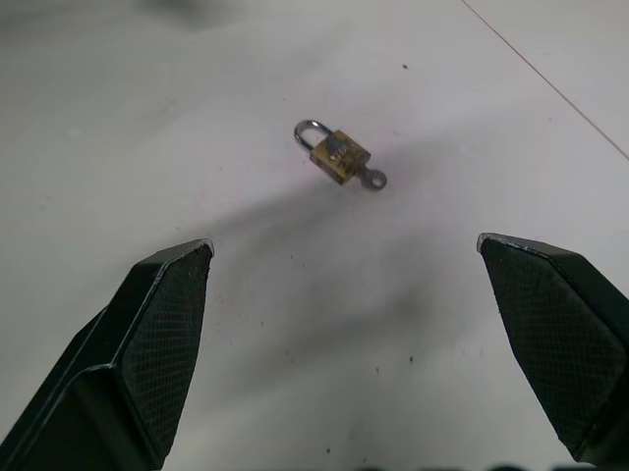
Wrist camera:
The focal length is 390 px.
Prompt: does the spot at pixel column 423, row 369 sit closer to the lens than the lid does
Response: No lid in view, so I can't say.

